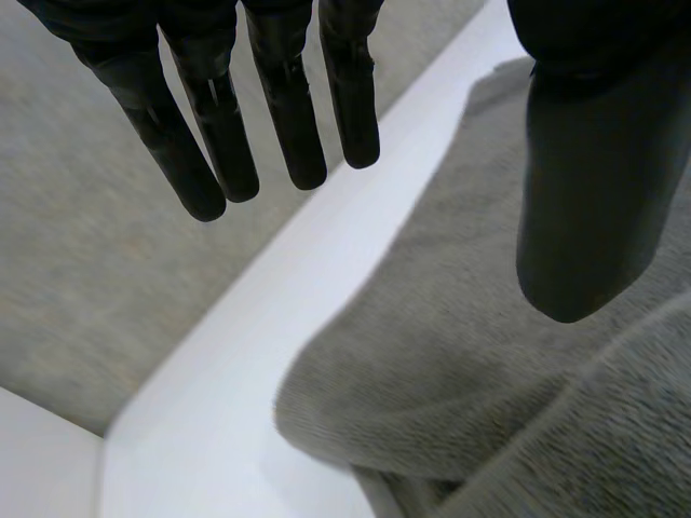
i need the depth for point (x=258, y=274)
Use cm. 66.1 cm
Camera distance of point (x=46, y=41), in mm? 550 mm
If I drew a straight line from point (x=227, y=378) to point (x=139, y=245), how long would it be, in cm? 28.2 cm
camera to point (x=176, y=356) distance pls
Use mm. 664 mm
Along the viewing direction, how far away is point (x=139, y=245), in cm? 64.2 cm
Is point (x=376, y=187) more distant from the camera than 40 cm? yes
